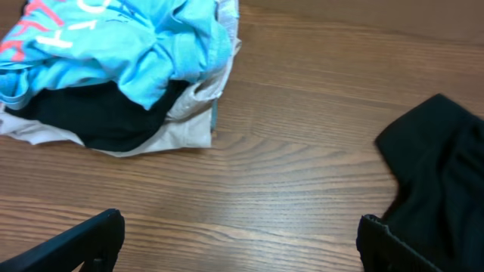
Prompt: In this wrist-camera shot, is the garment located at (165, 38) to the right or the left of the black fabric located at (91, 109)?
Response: right

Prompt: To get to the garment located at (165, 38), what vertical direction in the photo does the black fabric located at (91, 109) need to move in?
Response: up

